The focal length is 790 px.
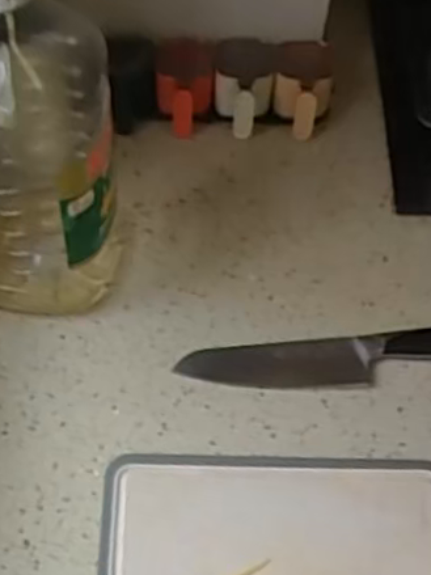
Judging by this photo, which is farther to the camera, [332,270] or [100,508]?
[332,270]

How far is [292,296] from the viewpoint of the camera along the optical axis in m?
0.787

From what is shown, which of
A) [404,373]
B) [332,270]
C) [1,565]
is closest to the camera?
[1,565]

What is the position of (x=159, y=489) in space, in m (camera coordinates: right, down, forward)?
(-0.046, 0.166, 0.644)

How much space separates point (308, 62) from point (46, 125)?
0.343 m

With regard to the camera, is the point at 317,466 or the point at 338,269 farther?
the point at 338,269

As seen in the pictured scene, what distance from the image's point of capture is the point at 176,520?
0.627 metres

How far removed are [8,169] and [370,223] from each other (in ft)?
1.325

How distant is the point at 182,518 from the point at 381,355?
24.1 centimetres

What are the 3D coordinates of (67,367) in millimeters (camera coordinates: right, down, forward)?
(-137, 74, 726)

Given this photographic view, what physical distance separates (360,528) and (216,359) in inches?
7.82

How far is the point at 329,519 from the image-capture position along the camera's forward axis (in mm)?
637

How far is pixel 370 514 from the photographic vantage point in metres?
0.639

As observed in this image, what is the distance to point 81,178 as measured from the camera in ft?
2.120

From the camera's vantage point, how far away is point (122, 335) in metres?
0.750

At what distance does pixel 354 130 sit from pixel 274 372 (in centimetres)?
34.2

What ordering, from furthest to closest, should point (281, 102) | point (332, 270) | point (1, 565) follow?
point (281, 102)
point (332, 270)
point (1, 565)

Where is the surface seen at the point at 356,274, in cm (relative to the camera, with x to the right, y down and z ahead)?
(14.2, -1.3, 81.5)

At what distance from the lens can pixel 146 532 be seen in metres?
0.618

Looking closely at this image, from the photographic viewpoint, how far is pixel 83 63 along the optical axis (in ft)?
2.301

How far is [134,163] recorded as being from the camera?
886 millimetres

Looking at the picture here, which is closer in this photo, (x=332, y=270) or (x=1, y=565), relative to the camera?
(x=1, y=565)

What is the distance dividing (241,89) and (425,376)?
1.179 ft
